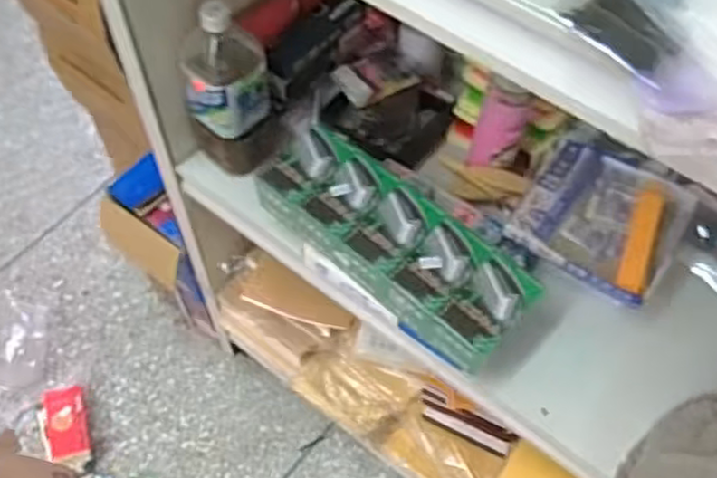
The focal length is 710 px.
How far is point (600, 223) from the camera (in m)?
0.749
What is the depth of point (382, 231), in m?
0.744
